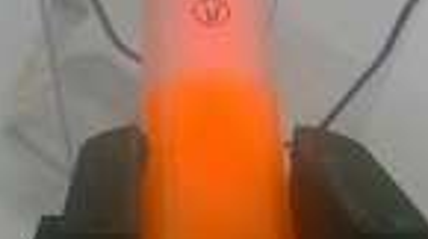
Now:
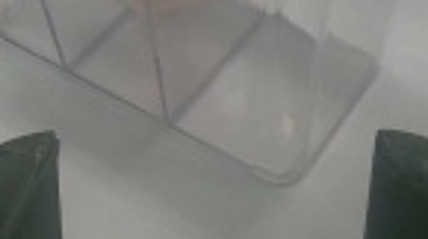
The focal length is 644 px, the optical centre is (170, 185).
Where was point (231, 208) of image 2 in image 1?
out of view
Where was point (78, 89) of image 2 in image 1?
hidden
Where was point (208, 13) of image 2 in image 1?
hidden
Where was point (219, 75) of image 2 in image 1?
hidden
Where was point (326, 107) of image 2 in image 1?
out of view
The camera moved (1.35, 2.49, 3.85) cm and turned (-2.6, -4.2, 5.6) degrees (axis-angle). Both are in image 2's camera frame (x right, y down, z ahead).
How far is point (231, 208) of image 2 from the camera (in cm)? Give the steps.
In image 1: out of view, so can't triangulate
Estimated depth ~ 18.0 cm
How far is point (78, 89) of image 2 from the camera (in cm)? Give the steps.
In image 1: hidden, so can't triangulate
Estimated depth ~ 20.8 cm
